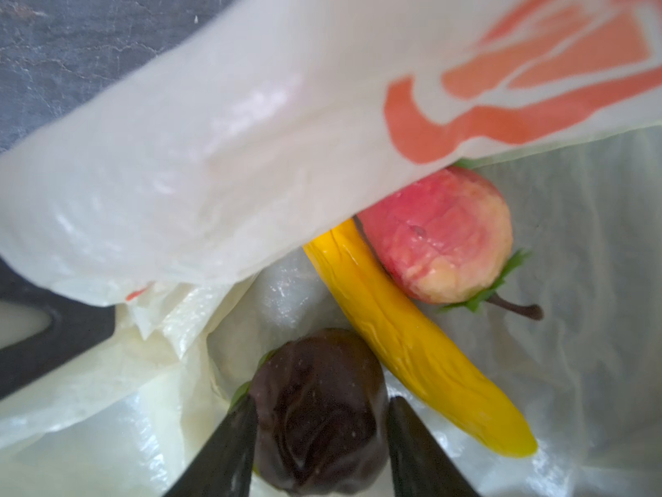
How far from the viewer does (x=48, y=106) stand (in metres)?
0.180

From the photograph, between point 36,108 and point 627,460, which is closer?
point 627,460

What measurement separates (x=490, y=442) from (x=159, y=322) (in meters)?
0.123

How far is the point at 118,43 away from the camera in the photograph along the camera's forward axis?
0.175 meters

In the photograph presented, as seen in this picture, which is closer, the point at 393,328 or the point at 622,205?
the point at 393,328

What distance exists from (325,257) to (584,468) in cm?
14.1

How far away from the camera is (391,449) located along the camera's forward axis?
91 millimetres

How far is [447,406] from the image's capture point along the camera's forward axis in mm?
101

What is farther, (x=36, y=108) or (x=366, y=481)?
(x=36, y=108)

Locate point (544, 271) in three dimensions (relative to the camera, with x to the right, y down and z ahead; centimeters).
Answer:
(9.8, 1.0, 13.1)

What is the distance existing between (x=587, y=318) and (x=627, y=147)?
7.4 cm

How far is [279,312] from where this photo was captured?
0.147 metres

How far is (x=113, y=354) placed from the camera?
0.281 feet

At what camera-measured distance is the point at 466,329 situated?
13.3cm

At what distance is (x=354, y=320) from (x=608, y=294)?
0.114m

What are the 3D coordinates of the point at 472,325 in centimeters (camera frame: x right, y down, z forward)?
(6.6, 3.4, 13.3)

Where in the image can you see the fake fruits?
(437,241)

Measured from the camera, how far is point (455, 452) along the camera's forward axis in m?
0.130
